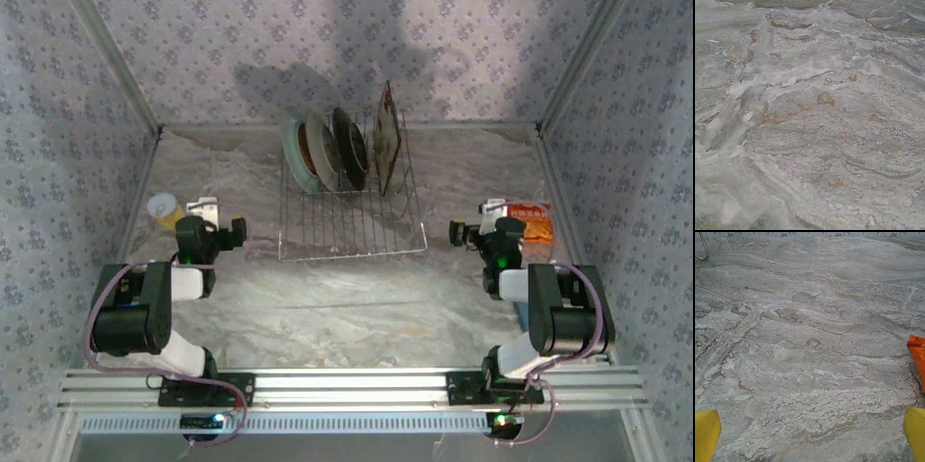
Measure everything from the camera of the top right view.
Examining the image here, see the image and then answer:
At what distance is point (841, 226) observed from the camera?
0.155 metres

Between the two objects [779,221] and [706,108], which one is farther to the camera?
[706,108]

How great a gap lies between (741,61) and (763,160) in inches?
4.40

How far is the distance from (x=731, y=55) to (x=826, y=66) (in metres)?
0.090

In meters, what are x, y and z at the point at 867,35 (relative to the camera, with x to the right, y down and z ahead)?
(0.057, -0.078, 0.281)

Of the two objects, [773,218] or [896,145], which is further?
[896,145]

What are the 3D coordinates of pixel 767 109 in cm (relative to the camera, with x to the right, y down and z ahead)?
(-3.2, -0.4, 21.9)

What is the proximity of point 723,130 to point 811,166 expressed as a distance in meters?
0.072

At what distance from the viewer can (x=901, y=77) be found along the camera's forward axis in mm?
238

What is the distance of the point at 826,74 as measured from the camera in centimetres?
24.3

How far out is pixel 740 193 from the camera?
0.172 m

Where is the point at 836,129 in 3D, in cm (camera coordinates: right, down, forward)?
(1.9, 1.0, 20.3)

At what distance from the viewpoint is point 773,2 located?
33.3 centimetres

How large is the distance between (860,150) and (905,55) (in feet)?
0.379

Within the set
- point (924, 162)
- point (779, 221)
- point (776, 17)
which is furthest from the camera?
point (776, 17)

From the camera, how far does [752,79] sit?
9.61 inches

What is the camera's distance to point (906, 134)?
0.197 meters

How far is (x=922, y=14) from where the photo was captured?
30.3 cm

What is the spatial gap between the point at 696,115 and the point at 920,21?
0.235 meters

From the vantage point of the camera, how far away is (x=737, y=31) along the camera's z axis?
29.5cm

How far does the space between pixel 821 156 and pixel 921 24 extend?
0.618 feet

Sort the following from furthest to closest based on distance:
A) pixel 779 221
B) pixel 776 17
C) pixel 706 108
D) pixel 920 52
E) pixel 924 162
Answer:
pixel 776 17, pixel 920 52, pixel 706 108, pixel 924 162, pixel 779 221

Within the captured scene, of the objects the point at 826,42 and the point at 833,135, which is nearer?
the point at 833,135
